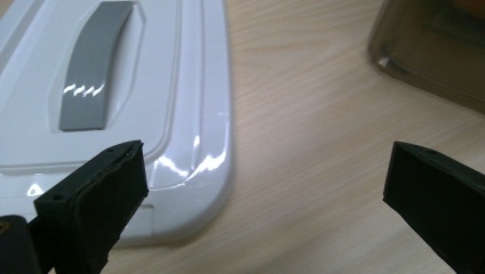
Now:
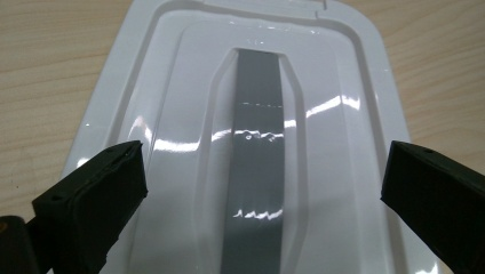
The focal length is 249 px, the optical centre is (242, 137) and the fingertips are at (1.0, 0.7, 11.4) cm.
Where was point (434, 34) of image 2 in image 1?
out of view
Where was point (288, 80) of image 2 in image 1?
[140, 17]
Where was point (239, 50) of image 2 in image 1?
[103, 3]
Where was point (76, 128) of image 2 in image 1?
out of view
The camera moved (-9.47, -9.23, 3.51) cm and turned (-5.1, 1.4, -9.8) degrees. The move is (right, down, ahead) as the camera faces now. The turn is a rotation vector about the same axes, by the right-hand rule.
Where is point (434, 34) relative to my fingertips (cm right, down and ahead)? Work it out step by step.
Same point in image 1: out of view, so can't triangulate
Depth by eye ≈ 19.5 cm
Right of the camera ≈ 15.2 cm
Down from the camera ≈ -8.1 cm
From the fingertips = (right, down, depth) - fingertips = (15.2, -8.1, 19.5) - (1.0, 0.7, 11.4) = (14.2, -8.8, 8.1) cm
Between the fingers? no
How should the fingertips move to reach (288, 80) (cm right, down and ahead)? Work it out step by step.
Same point in image 1: (140, 17)
Lens distortion: small
Without the rotation = (140, 17) rotated by (5.1, -1.4, 9.8) degrees = (153, -30)
Disparity in x = 153 - 288 = -135 px
Pixels from centre = 153 - 242 = -89 px
Depth = (focal length * move right - pixels from centre * move ahead) / disparity = (249 * (-9.47) - (-89) * 3.51) / (-135) = (-2358.03 - (-312.39)) / (-135) = -2045.64 / (-135) = 15.2 cm
Right of the camera = (x - centre x) * depth / focal length = (288 - 242) * 15.2 / 249 = 2.8 cm
Down from the camera = (y - centre y) * depth / focal length = (80 - 137) * 15.2 / 249 = -3.5 cm
From the fingertips = (right, down, depth) - fingertips = (2.8, -3.5, 15.2) - (1.0, 0.7, 11.4) = (1.8, -4.2, 3.8) cm
Between the fingers? no
